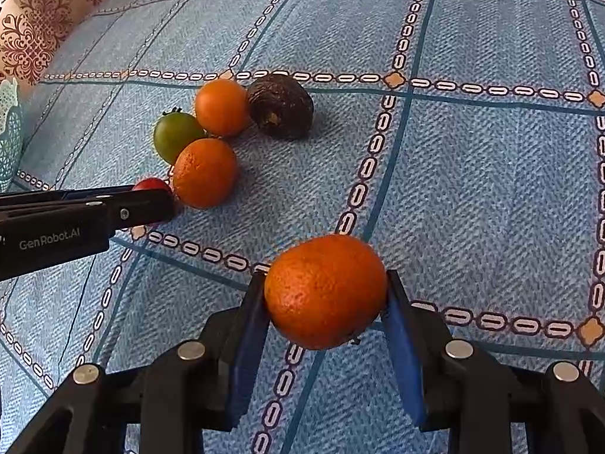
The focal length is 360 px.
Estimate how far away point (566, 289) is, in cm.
13.0
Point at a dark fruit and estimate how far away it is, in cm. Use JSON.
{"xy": [280, 107], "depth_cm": 19.1}
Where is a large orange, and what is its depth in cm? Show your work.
Pixel: (326, 288)
Edge pixels: (269, 310), (384, 272)
Size in pixels = √((384 - 269)² + (310 - 272)²) = 121 px
Actual size ≈ 3.4 cm
Distance = focal length × actual size / size in pixels = 360 × 3.4 / 121 = 10.1 cm
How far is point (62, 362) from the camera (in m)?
0.171
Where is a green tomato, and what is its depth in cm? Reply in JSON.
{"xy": [176, 130], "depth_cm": 20.3}
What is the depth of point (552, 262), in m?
0.139
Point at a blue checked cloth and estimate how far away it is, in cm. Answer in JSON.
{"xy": [542, 133], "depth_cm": 16.8}
